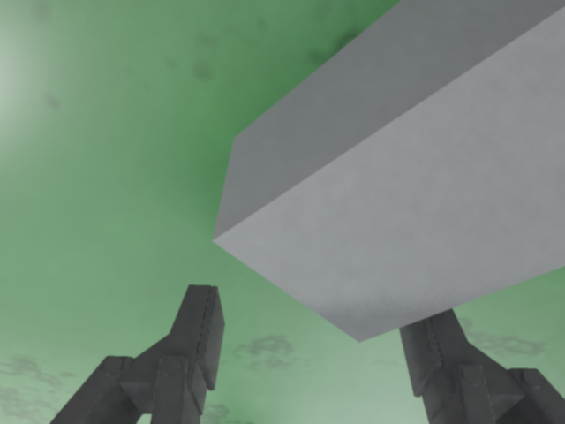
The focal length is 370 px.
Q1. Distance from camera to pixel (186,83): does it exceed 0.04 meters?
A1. yes

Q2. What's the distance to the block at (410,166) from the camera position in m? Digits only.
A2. 0.06

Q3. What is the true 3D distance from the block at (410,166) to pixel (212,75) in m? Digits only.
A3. 0.06

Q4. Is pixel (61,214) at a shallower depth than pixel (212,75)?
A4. no

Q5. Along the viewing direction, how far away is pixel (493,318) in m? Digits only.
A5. 0.16

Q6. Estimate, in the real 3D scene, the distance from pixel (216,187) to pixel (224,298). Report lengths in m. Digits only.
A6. 0.06

